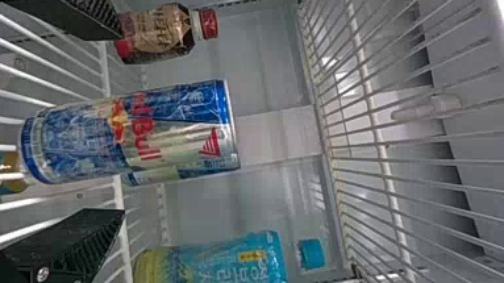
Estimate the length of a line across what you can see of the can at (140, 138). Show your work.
Physical size ≈ 12.9 cm
Opposite edges: (23, 158), (233, 123)
Size in pixels = sqrt((233 - 23)^2 + (158 - 123)^2) = 213 px
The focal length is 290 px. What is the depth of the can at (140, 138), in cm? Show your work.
Distance from the camera = focal length * physical size / size in pixels = 290 * 12.9 / 213 = 17.6 cm
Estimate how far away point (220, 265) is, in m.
0.292
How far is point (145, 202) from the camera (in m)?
0.413
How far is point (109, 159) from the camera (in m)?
0.175
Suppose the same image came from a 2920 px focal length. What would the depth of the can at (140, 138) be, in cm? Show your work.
Distance from the camera = focal length * physical size / size in pixels = 2920 * 12.9 / 213 = 176.8 cm
